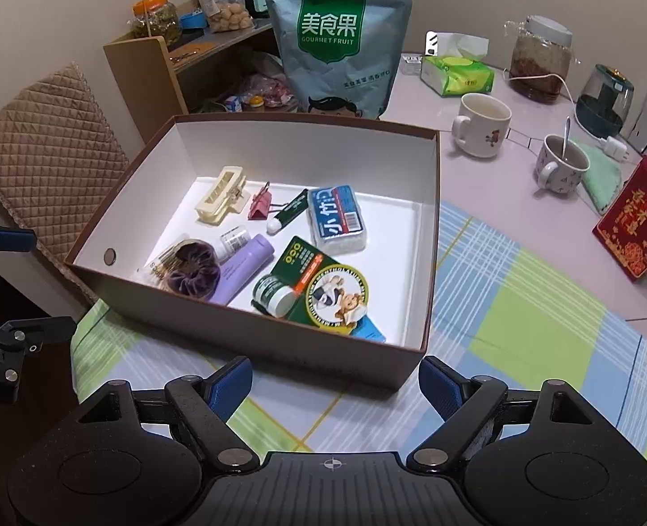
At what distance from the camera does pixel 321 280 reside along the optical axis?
338 mm

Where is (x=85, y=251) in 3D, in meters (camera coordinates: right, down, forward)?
(-0.256, -0.016, 0.294)

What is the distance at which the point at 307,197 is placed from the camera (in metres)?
0.409

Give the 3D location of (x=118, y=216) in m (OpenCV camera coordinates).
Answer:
(-0.240, -0.058, 0.338)

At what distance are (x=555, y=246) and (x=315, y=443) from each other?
1.292ft

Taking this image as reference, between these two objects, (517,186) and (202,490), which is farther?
(517,186)

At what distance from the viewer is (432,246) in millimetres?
258

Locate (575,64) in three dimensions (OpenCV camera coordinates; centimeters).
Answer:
(61.8, -50.8, 53.9)

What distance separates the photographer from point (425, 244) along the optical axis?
0.312 meters

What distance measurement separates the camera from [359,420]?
284mm

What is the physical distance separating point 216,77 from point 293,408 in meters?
1.342

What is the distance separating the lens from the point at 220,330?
27.3 cm

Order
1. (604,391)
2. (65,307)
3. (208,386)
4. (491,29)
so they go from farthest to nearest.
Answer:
(65,307), (491,29), (604,391), (208,386)

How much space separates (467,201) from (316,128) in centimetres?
22.9

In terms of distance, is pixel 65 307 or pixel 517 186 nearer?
pixel 517 186

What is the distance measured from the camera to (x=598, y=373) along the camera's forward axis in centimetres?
27.6

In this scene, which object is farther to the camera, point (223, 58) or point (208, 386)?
point (223, 58)

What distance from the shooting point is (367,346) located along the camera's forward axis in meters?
0.212

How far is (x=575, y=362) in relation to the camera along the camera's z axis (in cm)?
28.8

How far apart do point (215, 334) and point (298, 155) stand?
0.243 meters

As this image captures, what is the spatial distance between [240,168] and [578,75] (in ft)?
2.761

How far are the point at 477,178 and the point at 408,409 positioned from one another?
35.2 cm

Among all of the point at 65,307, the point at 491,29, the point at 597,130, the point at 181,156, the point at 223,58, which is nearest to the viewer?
the point at 181,156
